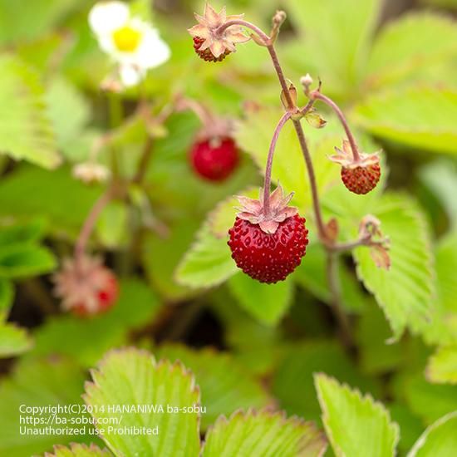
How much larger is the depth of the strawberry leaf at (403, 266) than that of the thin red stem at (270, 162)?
0.031 meters.
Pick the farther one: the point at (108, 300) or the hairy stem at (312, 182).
The point at (108, 300).
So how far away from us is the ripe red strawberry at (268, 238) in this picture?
0.167 meters.
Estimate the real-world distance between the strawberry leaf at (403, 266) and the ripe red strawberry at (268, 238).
0.039 meters.
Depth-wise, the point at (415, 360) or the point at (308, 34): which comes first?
The point at (415, 360).
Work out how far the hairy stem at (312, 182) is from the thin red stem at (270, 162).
0.018 meters.
